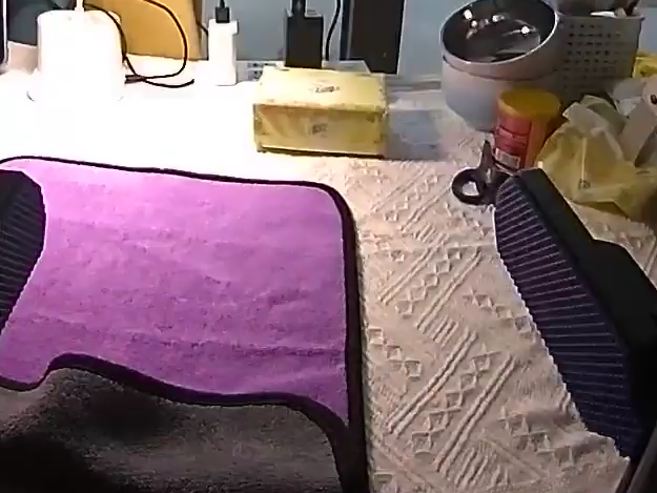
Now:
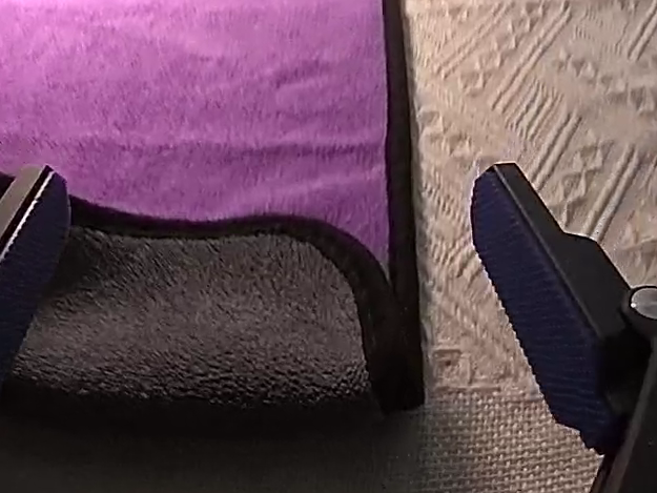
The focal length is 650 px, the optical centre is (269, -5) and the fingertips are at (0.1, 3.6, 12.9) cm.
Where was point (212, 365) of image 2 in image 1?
[248, 478]
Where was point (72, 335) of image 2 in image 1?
[156, 462]
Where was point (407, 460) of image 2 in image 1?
out of view
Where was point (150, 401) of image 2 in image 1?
out of view
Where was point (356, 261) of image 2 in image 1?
[330, 422]
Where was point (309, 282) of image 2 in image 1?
[301, 433]
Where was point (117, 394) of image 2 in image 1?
out of view
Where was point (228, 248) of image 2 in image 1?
[248, 412]
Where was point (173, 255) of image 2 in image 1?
[214, 416]
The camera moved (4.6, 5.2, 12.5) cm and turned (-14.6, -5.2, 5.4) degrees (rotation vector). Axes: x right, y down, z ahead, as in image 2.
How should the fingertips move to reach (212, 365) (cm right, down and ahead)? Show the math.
In image 1: (248, 478)
Lens distortion: too large to triangulate
Estimated depth ≈ 14.7 cm
Right of the camera ≈ -1.5 cm
Down from the camera ≈ 9.5 cm
From the fingertips = (right, down, depth) - fingertips = (-1.5, 9.5, 14.7) - (0.1, 3.6, 12.9) = (-1.6, 5.9, 1.8) cm
If I closed now, would that point be between the fingertips? no
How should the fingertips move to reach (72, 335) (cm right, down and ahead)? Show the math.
In image 1: (156, 462)
Lens distortion: significant, but it mostly cancels in the depth
With the camera's turn undone = (156, 462) rotated by (14.6, 5.2, -5.4) degrees = (258, 248)
Disparity in x = 258 - 72 = 186 px
Pixels from centre = 258 - 269 = -11 px
Depth = (focal length · move right - pixels from centre · move ahead) / disparity = (650 · 4.6 - (-11) · 12.5) / 186 = (2990 - (-137.5)) / 186 = 3127.5 / 186 = 16.8 cm
Right of the camera ≈ -5.9 cm
Down from the camera ≈ 10.2 cm
From the fingertips = (right, down, depth) - fingertips = (-5.9, 10.2, 16.8) - (0.1, 3.6, 12.9) = (-6.0, 6.6, 3.9) cm
If I closed now, would that point be between the fingertips? no
